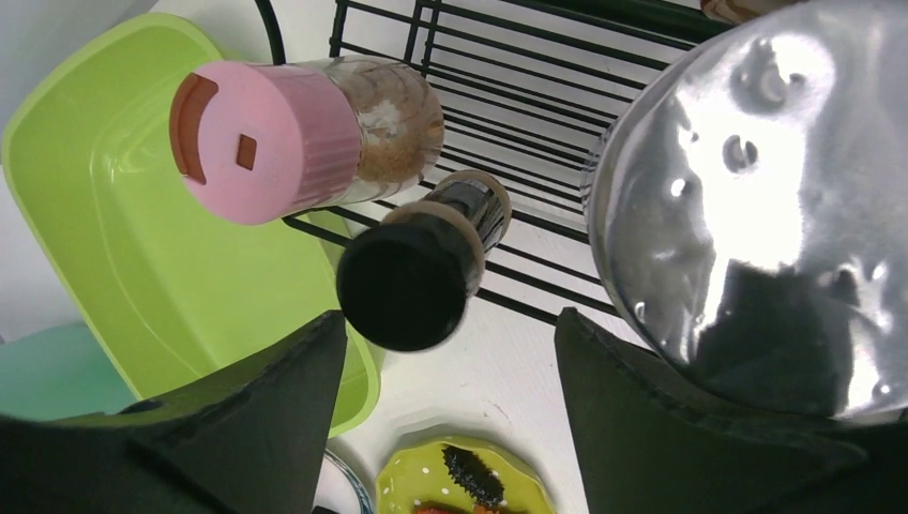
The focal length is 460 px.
1. How far ahead of the fingertips is the small spice bottle near (313,134), measured along the gripper's pointing direction?
2.8 centimetres
2. What's the horizontal offset of the small spice bottle near (313,134) from the tool tip in this view?
3.8 centimetres left
